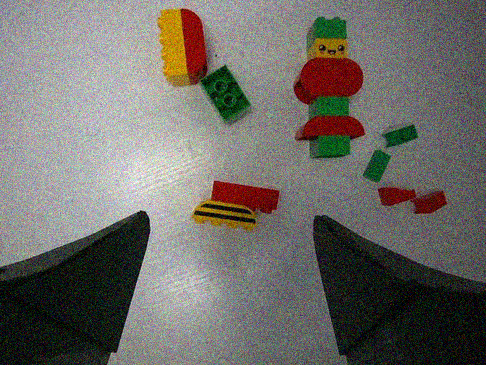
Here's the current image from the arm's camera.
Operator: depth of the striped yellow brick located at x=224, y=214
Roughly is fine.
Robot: ~28 centimeters
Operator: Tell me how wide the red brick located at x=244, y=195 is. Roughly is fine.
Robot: ~2 centimeters
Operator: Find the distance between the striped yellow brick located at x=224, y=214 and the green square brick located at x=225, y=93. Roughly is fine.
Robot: ~12 centimeters
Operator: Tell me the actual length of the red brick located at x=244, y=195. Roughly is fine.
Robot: ~6 centimeters
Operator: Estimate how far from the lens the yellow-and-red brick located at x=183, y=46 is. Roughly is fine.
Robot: ~28 centimeters
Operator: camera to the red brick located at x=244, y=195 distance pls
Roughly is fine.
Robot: ~28 centimeters
